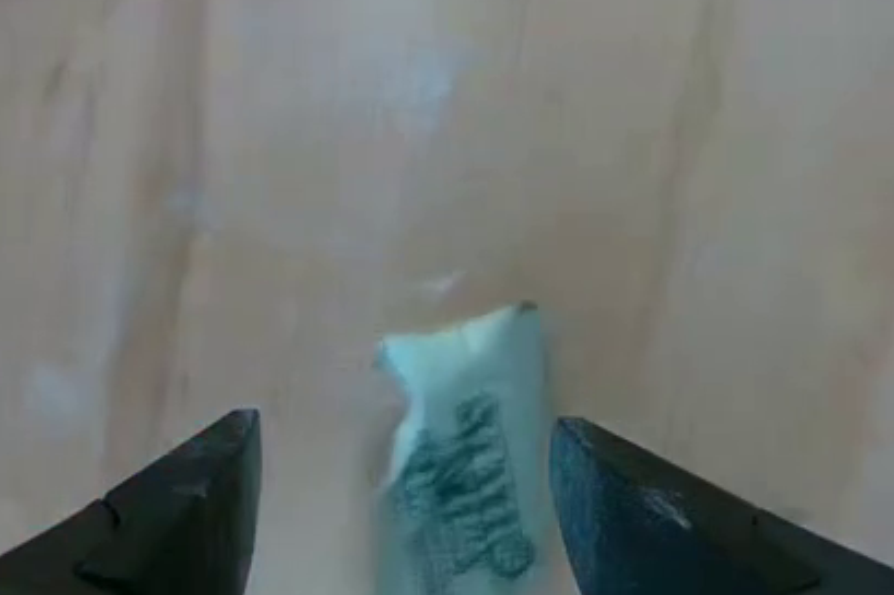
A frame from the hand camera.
I want to know how far the crumpled pale green-and-white scrap is from the camera.
A: 7 cm
B: 4 cm
C: 12 cm
D: 20 cm
C: 12 cm
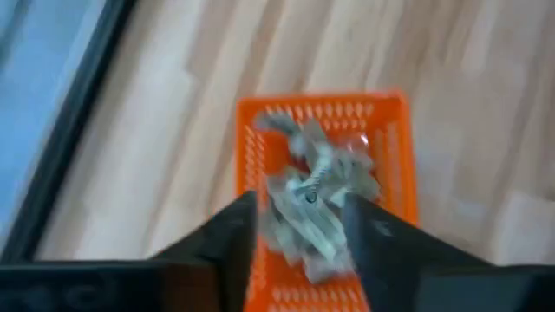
I want to know how far the crumpled pale green-and-white scrap at pixel column 303, row 234 is from the camera.
A: 20 cm
B: 39 cm
A: 20 cm
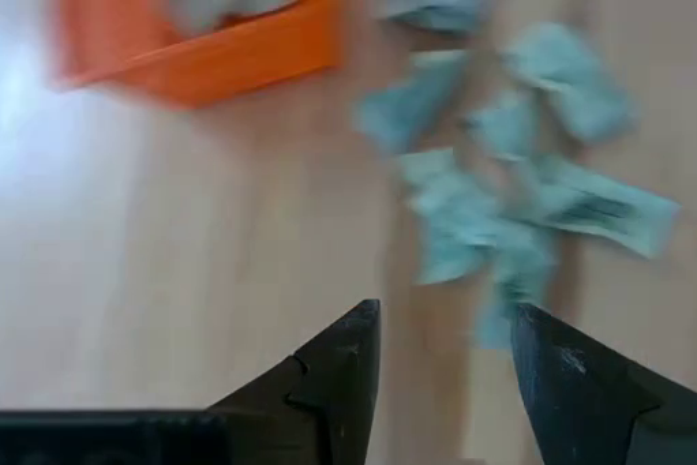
I want to know how far the scraps at pixel column 518, row 232 is from the camera.
A: 8 cm
B: 18 cm
B: 18 cm
